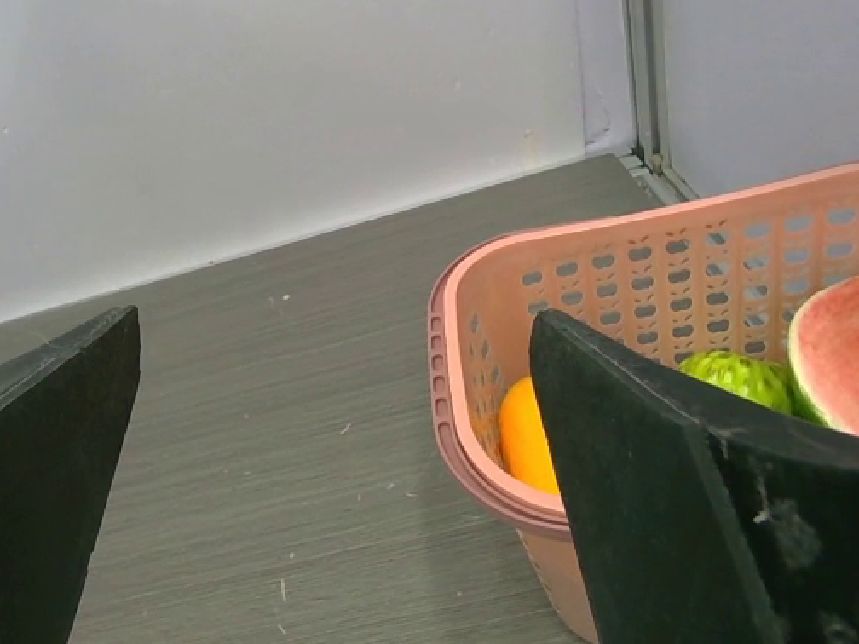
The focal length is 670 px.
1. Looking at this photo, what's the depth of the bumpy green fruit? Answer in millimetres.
Close to 373 mm.
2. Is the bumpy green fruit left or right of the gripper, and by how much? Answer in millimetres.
Best guess: 239 mm to the right.
